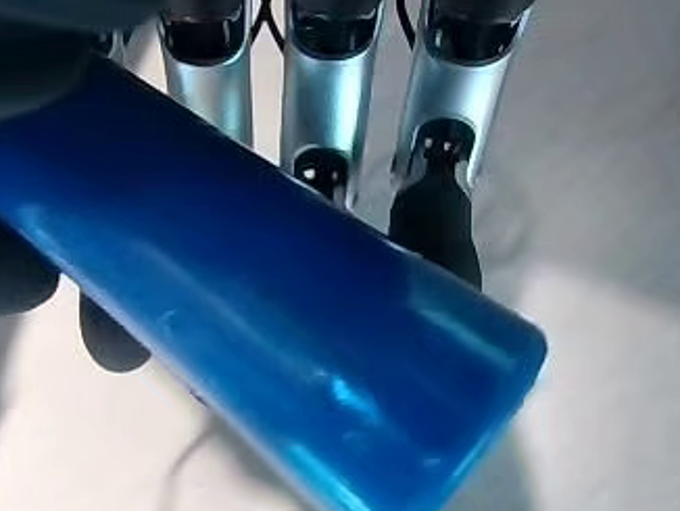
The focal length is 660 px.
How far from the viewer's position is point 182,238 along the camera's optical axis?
79 mm

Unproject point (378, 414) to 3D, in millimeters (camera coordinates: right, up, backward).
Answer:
(4, -16, -68)

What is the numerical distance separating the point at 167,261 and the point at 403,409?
0.034 m

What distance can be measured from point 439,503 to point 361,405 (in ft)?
0.042

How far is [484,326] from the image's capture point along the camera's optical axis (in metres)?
0.078

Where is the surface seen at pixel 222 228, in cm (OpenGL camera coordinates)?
(-1.4, 0.3, -7.8)

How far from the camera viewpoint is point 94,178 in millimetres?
84

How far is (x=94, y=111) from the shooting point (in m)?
0.086

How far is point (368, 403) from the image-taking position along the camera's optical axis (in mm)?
68

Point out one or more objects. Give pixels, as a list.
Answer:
- blue grip [274, 309]

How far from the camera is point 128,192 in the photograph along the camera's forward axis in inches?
3.26

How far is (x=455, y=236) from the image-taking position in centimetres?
13.9

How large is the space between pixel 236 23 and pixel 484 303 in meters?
0.065

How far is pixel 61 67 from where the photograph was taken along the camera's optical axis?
0.058m
